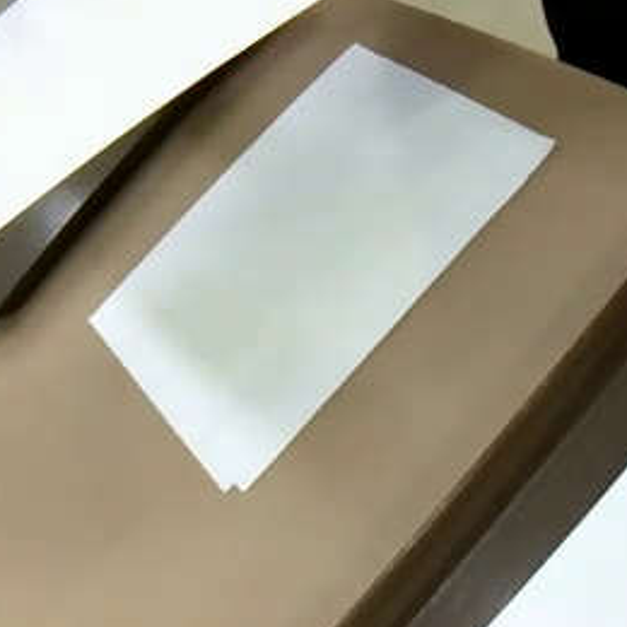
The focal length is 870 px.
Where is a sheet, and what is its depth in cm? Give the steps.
Location: (295, 264)
Endpoints: (162, 411), (450, 92)
Apparent span = sqrt((450 - 162)^2 + (411 - 92)^2) = 430 px
True span: about 29.9 cm
Depth = focal length * true span / apparent span = 870 * 29.9 / 430 = 60.5 cm
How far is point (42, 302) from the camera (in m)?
0.678
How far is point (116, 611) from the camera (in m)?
0.531
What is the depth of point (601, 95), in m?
0.534
